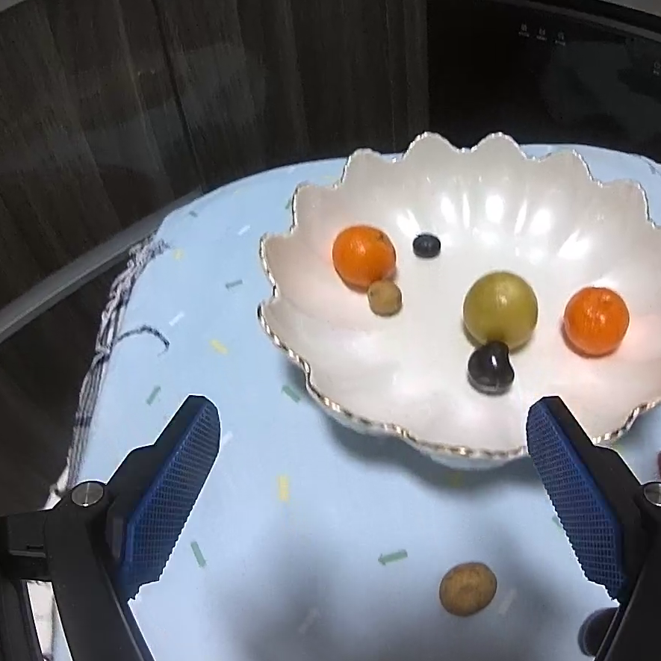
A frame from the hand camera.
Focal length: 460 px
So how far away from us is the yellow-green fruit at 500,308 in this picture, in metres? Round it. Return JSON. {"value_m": 0.26}
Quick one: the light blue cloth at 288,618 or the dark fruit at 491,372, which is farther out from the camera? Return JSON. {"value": "dark fruit"}
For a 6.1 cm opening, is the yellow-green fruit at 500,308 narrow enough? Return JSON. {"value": true}
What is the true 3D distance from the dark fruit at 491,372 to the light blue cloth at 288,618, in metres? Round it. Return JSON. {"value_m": 0.17}
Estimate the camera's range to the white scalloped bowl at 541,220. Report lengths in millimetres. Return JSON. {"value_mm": 353}
